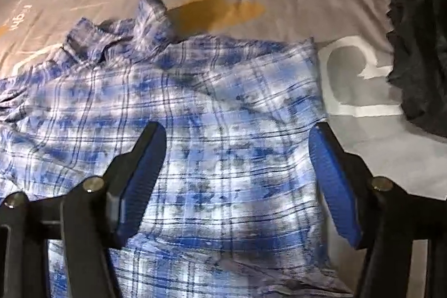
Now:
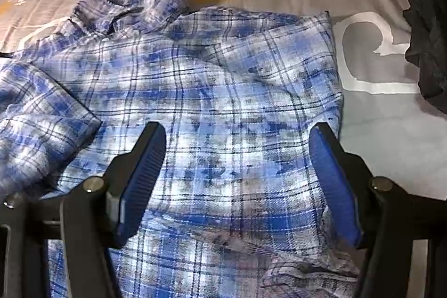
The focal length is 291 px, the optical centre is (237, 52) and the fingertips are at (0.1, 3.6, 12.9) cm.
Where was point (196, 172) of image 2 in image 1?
[186, 197]
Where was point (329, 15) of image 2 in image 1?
[314, 41]
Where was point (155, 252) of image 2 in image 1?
[150, 273]
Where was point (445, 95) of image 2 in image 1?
[427, 115]
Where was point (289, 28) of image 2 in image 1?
[275, 56]
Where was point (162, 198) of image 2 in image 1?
[155, 222]
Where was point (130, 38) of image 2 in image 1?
[121, 67]
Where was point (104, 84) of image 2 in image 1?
[96, 112]
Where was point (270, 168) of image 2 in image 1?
[258, 192]
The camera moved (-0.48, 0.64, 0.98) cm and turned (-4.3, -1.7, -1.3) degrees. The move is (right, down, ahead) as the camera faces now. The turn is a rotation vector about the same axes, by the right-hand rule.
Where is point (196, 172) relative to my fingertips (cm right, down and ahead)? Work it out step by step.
Same point in image 1: (186, 197)
Lens distortion: too large to triangulate
Depth ≈ 20.8 cm
Right of the camera ≈ -3.2 cm
Down from the camera ≈ 9.2 cm
From the fingertips = (right, down, depth) - fingertips = (-3.2, 9.2, 20.8) - (0.1, 3.6, 12.9) = (-3.3, 5.6, 7.9) cm
If I closed now, would that point be between the fingertips? no
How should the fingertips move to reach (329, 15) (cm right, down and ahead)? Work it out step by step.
Same point in image 1: (314, 41)
Lens distortion: small
Without the rotation = (314, 41) rotated by (4.3, 1.7, 1.3) degrees = (324, 21)
Parallax in y = 21 - 15 = 6 px, too small to triangulate
Depth ≈ 31.0 cm
Right of the camera ≈ 10.2 cm
Down from the camera ≈ -4.2 cm
From the fingertips = (right, down, depth) - fingertips = (10.2, -4.2, 31.0) - (0.1, 3.6, 12.9) = (10.1, -7.8, 18.1) cm
If I closed now, would that point be between the fingertips? no
